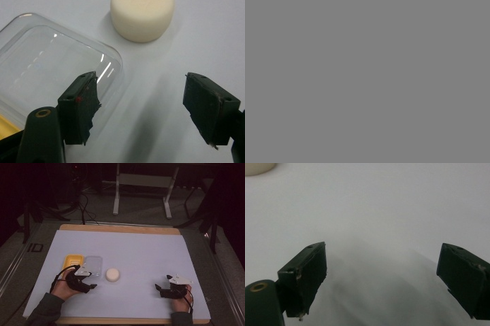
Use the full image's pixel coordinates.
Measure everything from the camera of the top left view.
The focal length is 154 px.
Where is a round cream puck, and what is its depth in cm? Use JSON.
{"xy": [142, 14], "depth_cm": 13.9}
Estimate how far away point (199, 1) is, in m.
0.19
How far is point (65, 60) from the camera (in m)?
0.17
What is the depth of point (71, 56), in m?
0.17
